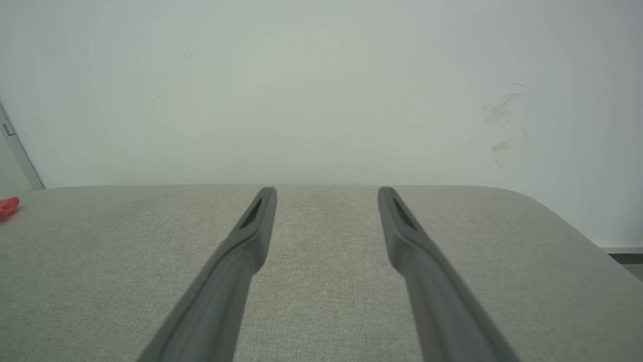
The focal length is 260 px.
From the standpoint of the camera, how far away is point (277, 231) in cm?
34.6

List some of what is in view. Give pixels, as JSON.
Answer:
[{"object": "garment", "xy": [2, 209]}]

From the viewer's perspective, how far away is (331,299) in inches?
9.85

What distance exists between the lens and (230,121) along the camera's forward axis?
2.169 feet

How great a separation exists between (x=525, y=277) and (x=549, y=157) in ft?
1.673

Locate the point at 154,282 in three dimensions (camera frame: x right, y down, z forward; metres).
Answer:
(-0.183, 0.111, 0.275)

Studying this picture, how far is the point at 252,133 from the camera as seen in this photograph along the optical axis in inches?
26.31

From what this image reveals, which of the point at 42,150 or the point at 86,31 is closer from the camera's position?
the point at 86,31

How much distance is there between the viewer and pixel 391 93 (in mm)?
591

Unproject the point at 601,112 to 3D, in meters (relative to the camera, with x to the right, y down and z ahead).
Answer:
(0.653, -0.160, 0.553)

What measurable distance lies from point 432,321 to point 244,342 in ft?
0.689

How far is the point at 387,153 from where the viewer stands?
65.4 centimetres

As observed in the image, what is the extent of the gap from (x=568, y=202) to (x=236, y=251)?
900mm

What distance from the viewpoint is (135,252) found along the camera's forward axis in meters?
0.320

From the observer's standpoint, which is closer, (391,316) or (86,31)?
(391,316)

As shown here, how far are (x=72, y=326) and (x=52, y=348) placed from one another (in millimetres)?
22

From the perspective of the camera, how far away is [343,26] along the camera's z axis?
0.546m
